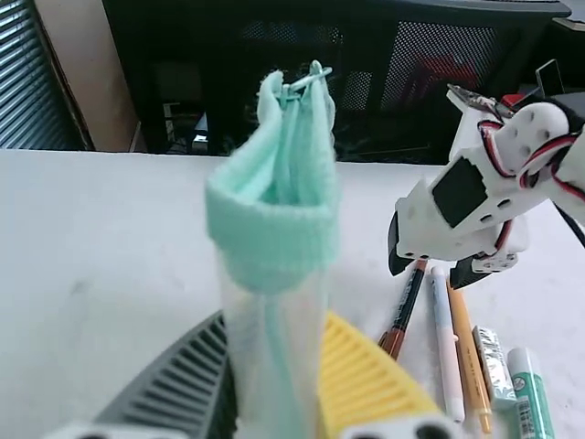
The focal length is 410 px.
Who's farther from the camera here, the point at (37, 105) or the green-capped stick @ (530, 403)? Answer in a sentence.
Of the pair the point at (37, 105) and the green-capped stick @ (530, 403), the one farther out is the point at (37, 105).

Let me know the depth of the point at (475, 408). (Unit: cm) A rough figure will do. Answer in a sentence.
The z-distance from the camera to the point at (475, 408) is 27 cm.

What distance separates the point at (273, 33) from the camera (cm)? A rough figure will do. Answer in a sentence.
From the viewpoint of this photo, the point at (273, 33) is 51 cm away.

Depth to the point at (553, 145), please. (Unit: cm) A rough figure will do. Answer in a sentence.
Along the camera's viewing axis, the point at (553, 145) is 18 cm out.

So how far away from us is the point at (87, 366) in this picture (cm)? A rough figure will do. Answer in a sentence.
The photo places the point at (87, 366) at a depth of 28 cm.

